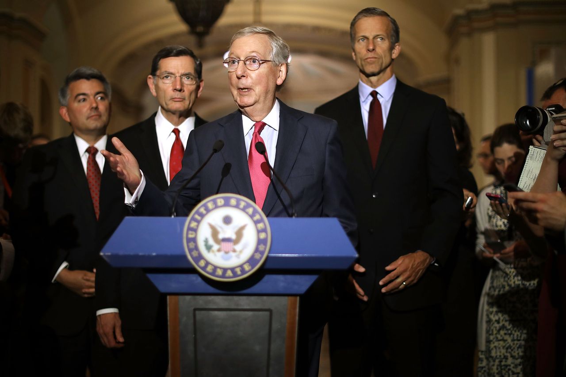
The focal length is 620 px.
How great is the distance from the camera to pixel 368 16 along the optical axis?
257cm

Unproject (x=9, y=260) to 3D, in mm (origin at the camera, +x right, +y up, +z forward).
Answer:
(-1085, -288, 2459)

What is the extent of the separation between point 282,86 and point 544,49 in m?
5.92

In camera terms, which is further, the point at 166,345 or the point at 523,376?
the point at 523,376

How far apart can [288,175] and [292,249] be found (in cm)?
51

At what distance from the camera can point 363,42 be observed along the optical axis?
2551 millimetres

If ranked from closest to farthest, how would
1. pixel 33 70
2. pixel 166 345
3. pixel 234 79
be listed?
pixel 234 79, pixel 166 345, pixel 33 70

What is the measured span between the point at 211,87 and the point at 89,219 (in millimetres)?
12924

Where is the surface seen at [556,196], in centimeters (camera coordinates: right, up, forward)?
(82, -3, 185)

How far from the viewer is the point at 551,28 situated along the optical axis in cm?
720

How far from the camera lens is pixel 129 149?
2537 mm

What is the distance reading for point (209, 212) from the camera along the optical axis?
1.47 meters

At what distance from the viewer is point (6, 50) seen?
6371mm

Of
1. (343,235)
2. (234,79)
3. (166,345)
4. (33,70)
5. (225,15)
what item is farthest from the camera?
(225,15)

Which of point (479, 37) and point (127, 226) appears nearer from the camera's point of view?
point (127, 226)

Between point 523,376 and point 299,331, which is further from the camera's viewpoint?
point 523,376

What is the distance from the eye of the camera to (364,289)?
2.37m

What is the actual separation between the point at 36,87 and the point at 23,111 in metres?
4.27

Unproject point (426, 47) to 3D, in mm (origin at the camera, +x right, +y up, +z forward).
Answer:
(2374, 2326, 10250)

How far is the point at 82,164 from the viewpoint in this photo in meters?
2.79

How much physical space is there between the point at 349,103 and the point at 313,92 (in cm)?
1321

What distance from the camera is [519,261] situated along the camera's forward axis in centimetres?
321

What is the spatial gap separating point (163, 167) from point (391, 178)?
36.5 inches
